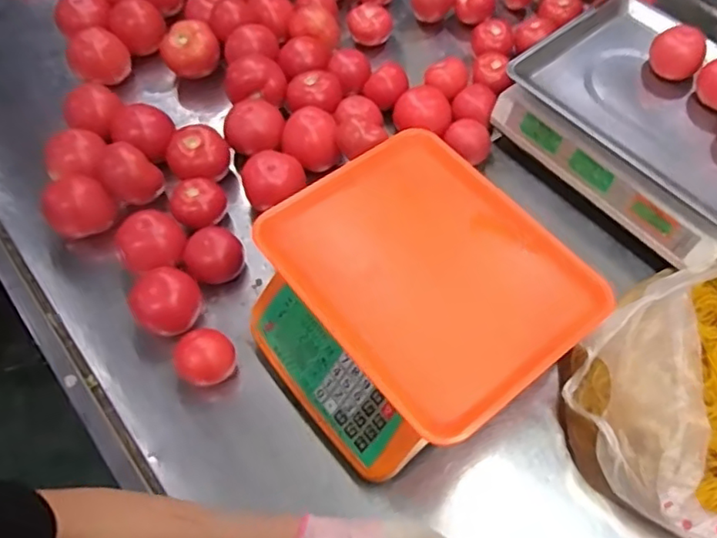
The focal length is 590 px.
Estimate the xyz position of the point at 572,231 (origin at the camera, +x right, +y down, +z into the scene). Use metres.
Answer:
(0.267, -0.046, 0.709)

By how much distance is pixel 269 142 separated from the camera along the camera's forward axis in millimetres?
787

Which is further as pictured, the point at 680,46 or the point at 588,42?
the point at 588,42

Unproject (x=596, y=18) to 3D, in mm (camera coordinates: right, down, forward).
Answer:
(314, -327, 759)

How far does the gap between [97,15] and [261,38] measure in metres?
0.271

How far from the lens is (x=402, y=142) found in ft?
2.110

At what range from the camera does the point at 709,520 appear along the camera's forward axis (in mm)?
474

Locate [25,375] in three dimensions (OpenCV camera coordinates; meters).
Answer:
(-0.860, 0.282, 1.616)

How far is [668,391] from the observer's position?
1.711 feet

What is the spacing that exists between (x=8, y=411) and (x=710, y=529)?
165.9cm

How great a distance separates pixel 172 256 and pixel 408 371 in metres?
0.329

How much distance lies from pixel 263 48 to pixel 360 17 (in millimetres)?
150

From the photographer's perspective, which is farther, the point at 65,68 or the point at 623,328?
the point at 65,68

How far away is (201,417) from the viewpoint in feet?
2.071

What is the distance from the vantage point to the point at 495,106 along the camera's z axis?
0.750m

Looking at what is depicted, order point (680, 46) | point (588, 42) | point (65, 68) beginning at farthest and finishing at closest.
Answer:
point (65, 68) > point (588, 42) > point (680, 46)

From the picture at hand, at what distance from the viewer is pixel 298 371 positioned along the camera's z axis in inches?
23.75

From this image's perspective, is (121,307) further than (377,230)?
Yes

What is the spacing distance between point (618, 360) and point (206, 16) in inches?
28.75

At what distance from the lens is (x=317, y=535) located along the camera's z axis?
447 mm

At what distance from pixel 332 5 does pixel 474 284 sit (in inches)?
22.48

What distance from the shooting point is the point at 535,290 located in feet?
1.808

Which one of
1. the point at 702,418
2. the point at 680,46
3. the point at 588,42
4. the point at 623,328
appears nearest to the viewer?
the point at 702,418
